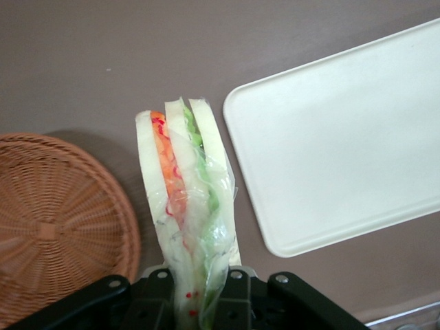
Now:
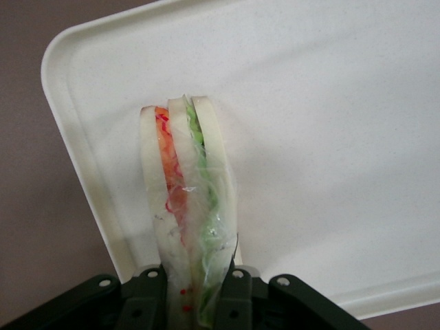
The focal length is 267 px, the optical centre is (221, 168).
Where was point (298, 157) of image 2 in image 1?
[344, 140]
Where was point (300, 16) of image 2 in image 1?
[341, 73]
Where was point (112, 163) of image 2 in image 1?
[251, 148]
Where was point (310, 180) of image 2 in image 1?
[351, 152]
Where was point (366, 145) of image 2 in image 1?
[378, 132]
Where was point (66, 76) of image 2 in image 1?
[231, 107]
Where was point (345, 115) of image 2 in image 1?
[366, 118]
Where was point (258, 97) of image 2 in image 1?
[323, 112]
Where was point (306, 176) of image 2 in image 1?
[349, 150]
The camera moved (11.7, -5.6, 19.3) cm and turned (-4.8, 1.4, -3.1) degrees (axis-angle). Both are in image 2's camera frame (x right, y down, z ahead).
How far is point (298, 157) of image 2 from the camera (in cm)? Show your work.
In image 1: (344, 140)
Lens distortion: small
With the camera's turn undone = (344, 140) rotated by (4.8, -1.4, 3.1) degrees = (339, 124)
Shift in x = 339 − 298 = 41 px
Pixels from centre = 339 − 221 = 118 px
Depth = (focal length × move right − pixels from centre × move ahead) ÷ shift = (267 × 11.7 − 118 × 19.3) ÷ 41 = (3123.9 − 2277.4) ÷ 41 = 846.5 ÷ 41 = 20.6 cm
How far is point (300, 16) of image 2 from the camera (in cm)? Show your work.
In image 1: (341, 73)
Lens distortion: small
With the camera's turn undone = (341, 73) rotated by (4.8, -1.4, 3.1) degrees = (343, 55)
Shift in x = 343 − 300 = 43 px
Pixels from centre = 343 − 221 = 122 px
Depth = (focal length × move right − pixels from centre × move ahead) ÷ shift = (267 × 11.7 − 122 × 19.3) ÷ 43 = (3123.9 − 2354.6) ÷ 43 = 769.3 ÷ 43 = 17.9 cm
